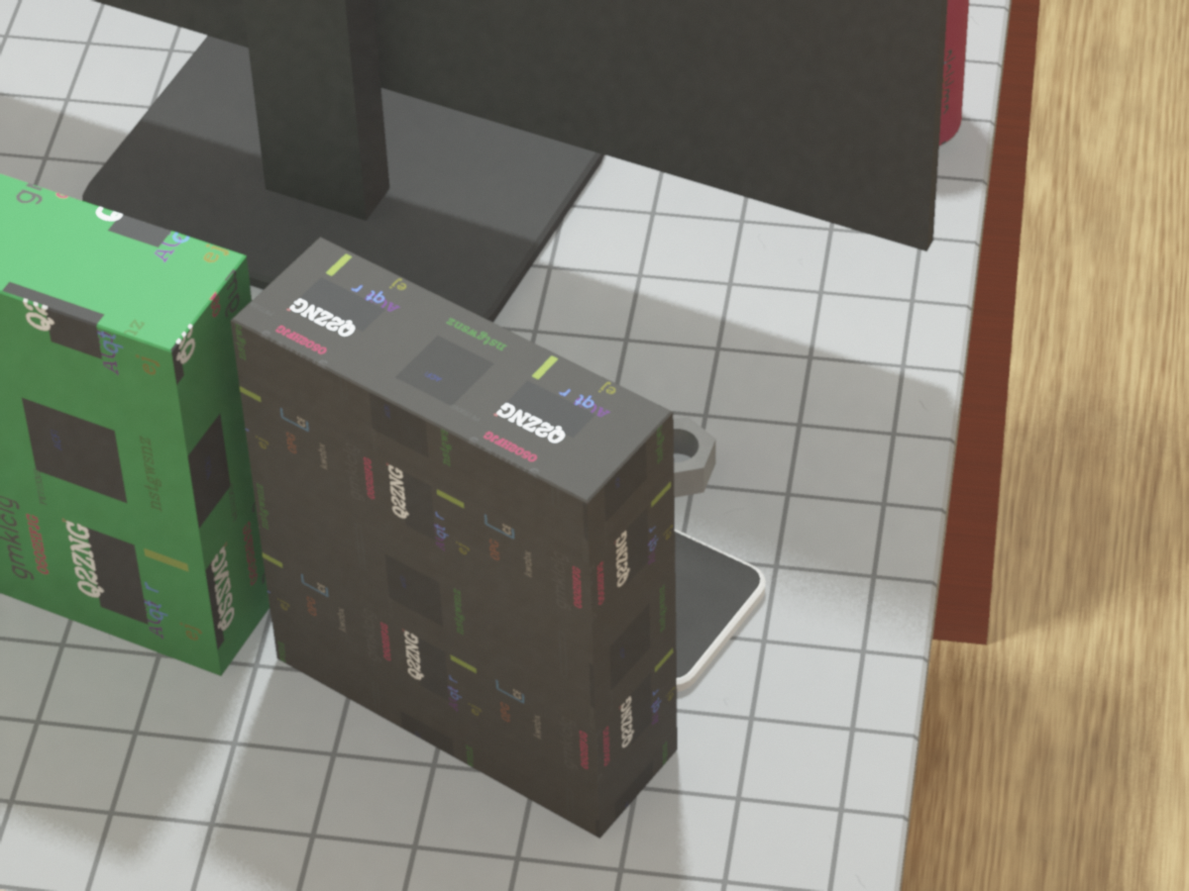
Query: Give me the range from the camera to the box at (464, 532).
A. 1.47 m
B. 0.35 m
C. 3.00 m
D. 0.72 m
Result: A. 1.47 m
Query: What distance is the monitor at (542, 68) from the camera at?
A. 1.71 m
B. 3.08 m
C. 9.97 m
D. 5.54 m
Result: A. 1.71 m
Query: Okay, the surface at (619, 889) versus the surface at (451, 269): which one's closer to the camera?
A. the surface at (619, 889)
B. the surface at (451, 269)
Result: A. the surface at (619, 889)
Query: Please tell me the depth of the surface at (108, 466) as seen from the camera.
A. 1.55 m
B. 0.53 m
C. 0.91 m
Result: A. 1.55 m
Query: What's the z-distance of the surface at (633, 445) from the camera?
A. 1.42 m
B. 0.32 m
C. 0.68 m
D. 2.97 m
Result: A. 1.42 m
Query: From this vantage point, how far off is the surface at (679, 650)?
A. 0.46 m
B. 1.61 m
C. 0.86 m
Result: B. 1.61 m
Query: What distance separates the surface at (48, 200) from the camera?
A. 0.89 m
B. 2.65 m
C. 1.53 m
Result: C. 1.53 m
